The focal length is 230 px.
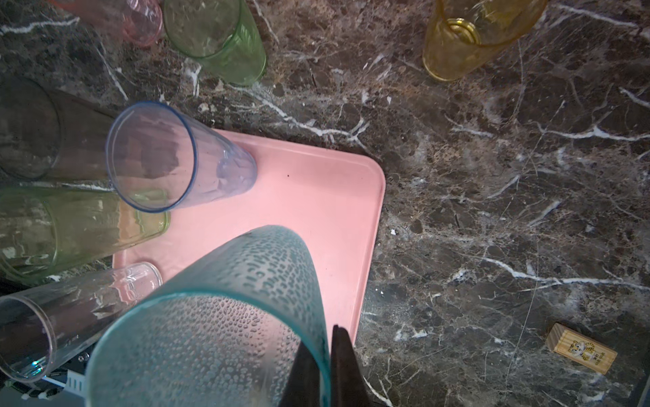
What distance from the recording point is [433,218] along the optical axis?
0.293 meters

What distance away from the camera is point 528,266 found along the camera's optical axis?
28.1 cm

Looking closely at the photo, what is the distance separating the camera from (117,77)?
1.111 ft

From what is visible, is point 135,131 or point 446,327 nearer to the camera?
point 135,131

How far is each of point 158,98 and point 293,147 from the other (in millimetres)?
215

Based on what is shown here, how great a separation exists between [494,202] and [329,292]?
0.235 meters

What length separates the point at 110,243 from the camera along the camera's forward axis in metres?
0.256

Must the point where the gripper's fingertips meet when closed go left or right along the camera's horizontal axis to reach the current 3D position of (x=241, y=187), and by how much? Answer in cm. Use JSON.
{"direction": "left", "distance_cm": 10.0}

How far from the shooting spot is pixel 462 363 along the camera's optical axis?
0.303m

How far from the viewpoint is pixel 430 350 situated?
30.8 cm

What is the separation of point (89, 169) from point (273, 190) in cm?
18.8

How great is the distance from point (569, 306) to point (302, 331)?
379mm

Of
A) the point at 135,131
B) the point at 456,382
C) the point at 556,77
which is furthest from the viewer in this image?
the point at 456,382

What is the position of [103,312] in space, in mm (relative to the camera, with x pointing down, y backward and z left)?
(113, -271, 261)

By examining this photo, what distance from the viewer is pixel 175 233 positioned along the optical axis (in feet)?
1.133

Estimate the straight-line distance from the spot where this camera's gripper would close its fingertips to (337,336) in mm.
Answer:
14

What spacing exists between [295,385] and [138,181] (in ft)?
0.701

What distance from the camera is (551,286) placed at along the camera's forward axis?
0.917ft

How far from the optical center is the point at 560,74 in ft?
0.851

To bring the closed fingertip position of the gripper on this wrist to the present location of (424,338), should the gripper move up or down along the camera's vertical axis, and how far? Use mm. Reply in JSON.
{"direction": "down", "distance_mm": 110}

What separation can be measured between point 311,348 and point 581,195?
0.368 meters

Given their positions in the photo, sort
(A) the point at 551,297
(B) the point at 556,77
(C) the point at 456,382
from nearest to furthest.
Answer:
(B) the point at 556,77 → (A) the point at 551,297 → (C) the point at 456,382

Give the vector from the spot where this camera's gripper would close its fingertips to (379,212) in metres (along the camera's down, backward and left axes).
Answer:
(-0.048, -0.192, -0.073)

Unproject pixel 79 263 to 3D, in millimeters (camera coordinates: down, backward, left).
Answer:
(49, -231, 246)

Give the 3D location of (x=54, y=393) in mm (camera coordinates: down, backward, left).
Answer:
(310, -412, 486)

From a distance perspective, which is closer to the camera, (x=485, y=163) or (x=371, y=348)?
(x=485, y=163)

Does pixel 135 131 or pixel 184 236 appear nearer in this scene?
pixel 135 131
